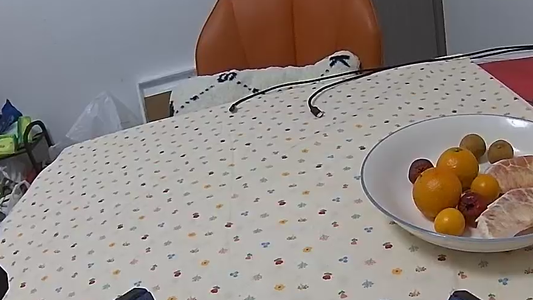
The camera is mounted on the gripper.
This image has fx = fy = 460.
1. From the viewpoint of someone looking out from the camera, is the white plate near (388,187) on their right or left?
Right.
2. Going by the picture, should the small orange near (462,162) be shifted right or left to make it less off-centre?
Left.
